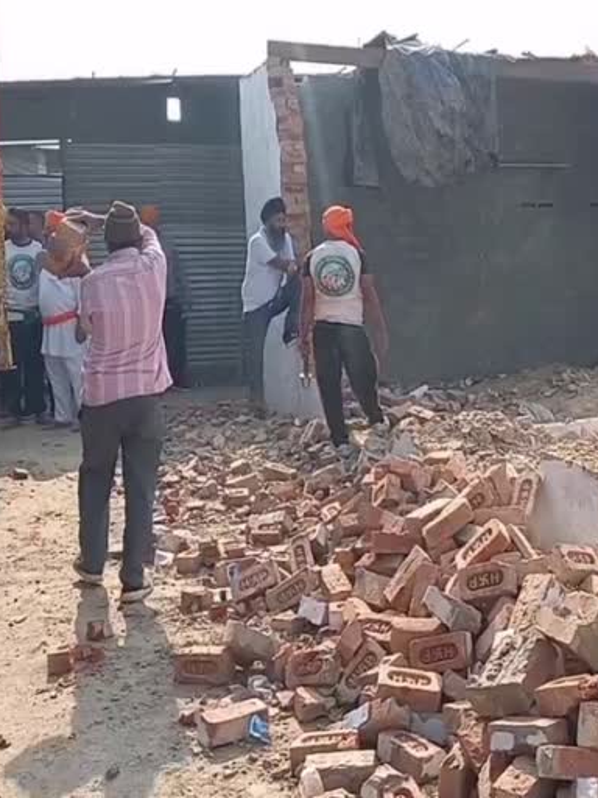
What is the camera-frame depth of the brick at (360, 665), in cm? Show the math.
Opposite edges: (378, 642), (347, 686)
Actual size across the view ≈ 19.0 cm
Size in pixels = √((378 − 347)² + (686 − 642)²) = 54 px
Focal length ≈ 1210 px
Distance from the camera = focal length × actual size / size in pixels = 1210 × 19.0 / 54 = 425.7 cm
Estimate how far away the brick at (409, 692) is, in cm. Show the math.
Opposite edges: (375, 683), (443, 694)
Actual size across the view ≈ 22.0 cm
Size in pixels = √((443 − 375)² + (694 − 683)²) = 69 px
Distance from the camera = focal length × actual size / size in pixels = 1210 × 22.0 / 69 = 385.8 cm
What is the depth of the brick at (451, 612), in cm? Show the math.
Opposite edges: (422, 597), (481, 628)
Actual size across the view ≈ 23.4 cm
Size in pixels = √((481 − 422)² + (628 − 597)²) = 67 px
Distance from the camera = focal length × actual size / size in pixels = 1210 × 23.4 / 67 = 422.6 cm
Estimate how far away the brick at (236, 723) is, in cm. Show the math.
Opposite edges: (196, 730), (268, 713)
Actual size across the view ≈ 23.6 cm
Size in pixels = √((268 − 196)² + (730 − 713)²) = 74 px
Distance from the camera = focal length × actual size / size in pixels = 1210 × 23.6 / 74 = 385.9 cm
